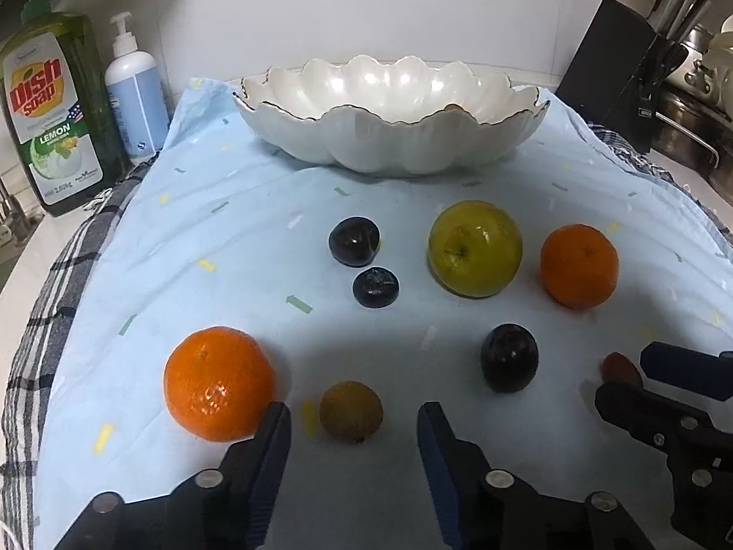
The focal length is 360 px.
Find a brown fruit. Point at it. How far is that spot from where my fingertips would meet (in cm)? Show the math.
Where the fingertips would meet: at (352, 412), depth ≈ 13.1 cm
Brown fruit: at (351, 410), depth ≈ 12.6 cm
Ahead = object depth - fingertip depth = 12.6 - 13.1 = -0.5 cm
Right of the fingertips ≈ -0.1 cm
Down from the fingertips ≈ -0.2 cm
Distance = sqrt(ahead^2 + right^2 + down^2) = sqrt((-0.5)^2 + (-0.1)^2 + (-0.2)^2) = 0.5 cm
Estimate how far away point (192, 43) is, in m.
0.302
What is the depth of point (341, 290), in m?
0.185
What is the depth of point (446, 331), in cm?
16.6
